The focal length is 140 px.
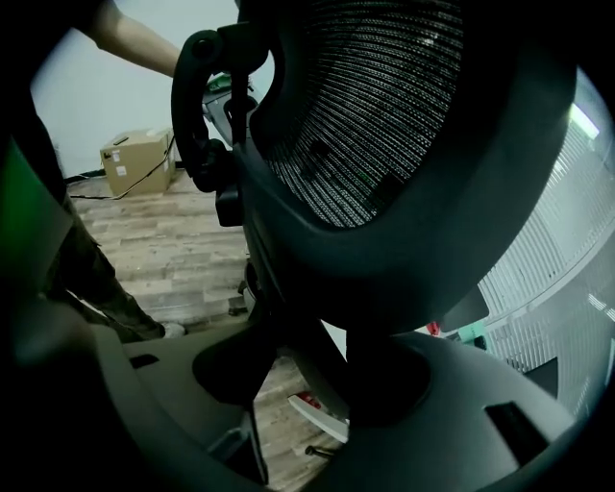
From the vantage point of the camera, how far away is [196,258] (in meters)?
0.948

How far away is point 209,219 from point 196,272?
1.751ft

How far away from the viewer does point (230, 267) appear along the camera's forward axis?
1.033 metres

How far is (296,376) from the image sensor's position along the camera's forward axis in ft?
2.632

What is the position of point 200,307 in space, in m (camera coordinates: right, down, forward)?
(-0.709, 0.404, 0.782)

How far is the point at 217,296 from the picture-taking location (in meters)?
0.878

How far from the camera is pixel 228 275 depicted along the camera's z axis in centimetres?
99.4

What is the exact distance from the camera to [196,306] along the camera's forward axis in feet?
2.549

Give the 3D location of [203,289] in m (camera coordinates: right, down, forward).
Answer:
(-0.728, 0.300, 0.855)

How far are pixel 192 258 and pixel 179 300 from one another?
33.3 centimetres

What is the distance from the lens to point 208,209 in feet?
4.043

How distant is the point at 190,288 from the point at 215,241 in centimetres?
43.4

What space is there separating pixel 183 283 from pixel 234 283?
14.71 inches

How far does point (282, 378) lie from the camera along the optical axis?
2.495 feet

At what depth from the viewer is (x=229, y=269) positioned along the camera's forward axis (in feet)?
3.353

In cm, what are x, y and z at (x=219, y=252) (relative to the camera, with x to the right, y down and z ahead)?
(-71.5, 4.7, 106.1)

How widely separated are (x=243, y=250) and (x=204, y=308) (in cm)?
55.2
